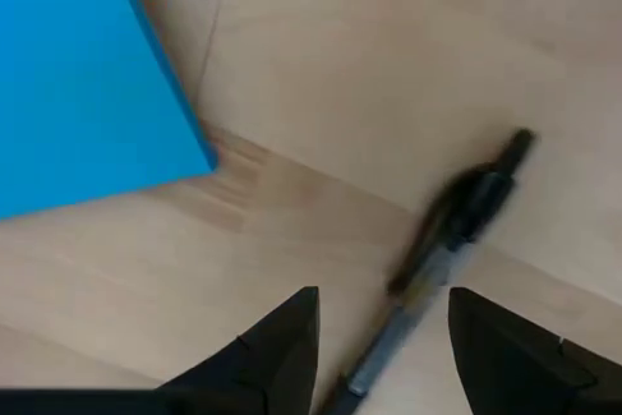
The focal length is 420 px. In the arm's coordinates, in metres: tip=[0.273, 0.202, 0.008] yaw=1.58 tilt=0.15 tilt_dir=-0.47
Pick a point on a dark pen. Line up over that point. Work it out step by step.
Dark pen: at (445, 249)
Going straight down, the gripper lands at: (381, 276)
Offset right in the image ≈ 0.015 m
Offset up in the image ≈ 0.014 m
Image right, in the arm's axes = (cos(yaw), sin(yaw)) = (cos(1.58), sin(1.58)) = (-0.009, 1.000)
Image up, in the arm's axes = (-sin(yaw), cos(yaw)) = (-1.000, -0.009)
Move = offset right · image right + offset up · image up = 0.015 · (-0.009, 1.000) + 0.014 · (-1.000, -0.009) = (-0.014, 0.015) m
New position = tip + move = (0.273, 0.202) + (-0.014, 0.015) = (0.259, 0.217) m
Distance to move = √((-0.014)² + 0.015²) = 0.021 m
Already lined up (within 0.02 m)? 0.021 ≥ 0.02, so no
